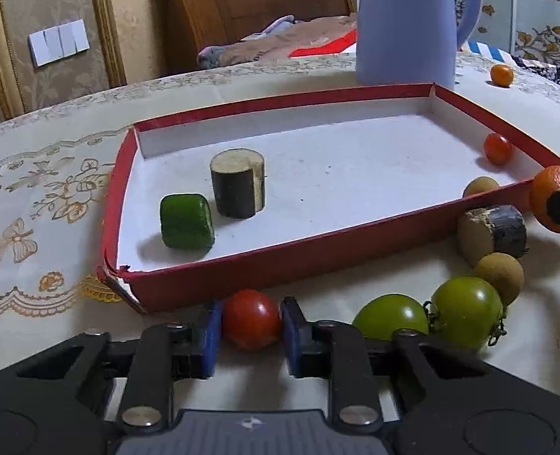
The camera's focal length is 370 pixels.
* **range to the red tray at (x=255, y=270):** 17.3 cm
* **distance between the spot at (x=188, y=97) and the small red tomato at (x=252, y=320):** 40.7 cm
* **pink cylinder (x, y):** pink cylinder not visible
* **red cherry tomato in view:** yes
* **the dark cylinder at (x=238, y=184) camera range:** 22.3 cm
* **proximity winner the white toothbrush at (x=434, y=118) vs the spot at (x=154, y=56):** white toothbrush not visible
